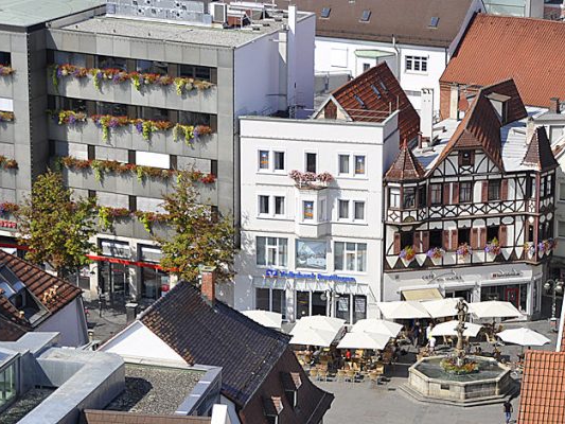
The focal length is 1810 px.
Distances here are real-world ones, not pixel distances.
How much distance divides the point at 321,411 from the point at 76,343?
9.01 metres

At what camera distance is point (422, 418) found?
78115 millimetres

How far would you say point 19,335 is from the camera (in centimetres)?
5853

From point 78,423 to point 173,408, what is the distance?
4.62 meters

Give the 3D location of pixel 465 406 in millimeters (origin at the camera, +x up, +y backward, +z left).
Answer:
(-8515, -79256, -8028)

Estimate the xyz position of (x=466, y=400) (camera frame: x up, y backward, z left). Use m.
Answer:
(-8.27, -79.57, -8.11)

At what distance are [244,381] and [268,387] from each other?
1755 mm

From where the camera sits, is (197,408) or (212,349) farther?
(212,349)

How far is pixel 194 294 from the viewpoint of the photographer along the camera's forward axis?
60.8 metres

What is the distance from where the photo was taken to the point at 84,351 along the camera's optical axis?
4733 centimetres

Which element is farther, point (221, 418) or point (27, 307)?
point (27, 307)

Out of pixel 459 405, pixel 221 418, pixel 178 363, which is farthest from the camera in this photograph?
pixel 459 405

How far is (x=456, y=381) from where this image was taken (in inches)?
3147

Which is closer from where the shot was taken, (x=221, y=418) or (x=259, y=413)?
(x=221, y=418)

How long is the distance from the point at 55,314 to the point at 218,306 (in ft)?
18.5

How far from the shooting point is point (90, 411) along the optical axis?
43994 millimetres

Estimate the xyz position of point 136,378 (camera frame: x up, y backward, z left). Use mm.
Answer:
(-4716, -51062, 4132)

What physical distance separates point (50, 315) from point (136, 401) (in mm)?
13866

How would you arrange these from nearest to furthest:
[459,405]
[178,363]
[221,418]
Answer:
[221,418] < [178,363] < [459,405]

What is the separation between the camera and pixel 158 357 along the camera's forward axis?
55346mm

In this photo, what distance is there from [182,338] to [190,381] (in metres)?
5.80

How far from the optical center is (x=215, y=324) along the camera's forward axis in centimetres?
6042

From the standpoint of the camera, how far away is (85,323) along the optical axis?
2584 inches
